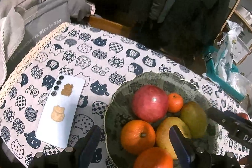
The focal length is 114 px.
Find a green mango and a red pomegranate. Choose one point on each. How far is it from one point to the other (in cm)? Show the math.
Green mango: pixel (194, 118), depth ≈ 19.9 cm
Red pomegranate: pixel (150, 103), depth ≈ 18.6 cm
Offset in the image plane ≈ 9.8 cm
Depth offset = 19.9 - 18.6 = 1.3 cm
Total distance = √(offset in the image plane² + depth offset²) = √(9.8² + 1.3²) = 9.9 cm
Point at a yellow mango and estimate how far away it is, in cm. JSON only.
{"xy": [164, 136], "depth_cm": 18.1}
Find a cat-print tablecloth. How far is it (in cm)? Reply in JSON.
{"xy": [97, 60], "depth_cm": 27.4}
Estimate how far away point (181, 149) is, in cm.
7.9
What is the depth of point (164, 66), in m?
0.31
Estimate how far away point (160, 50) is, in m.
0.75
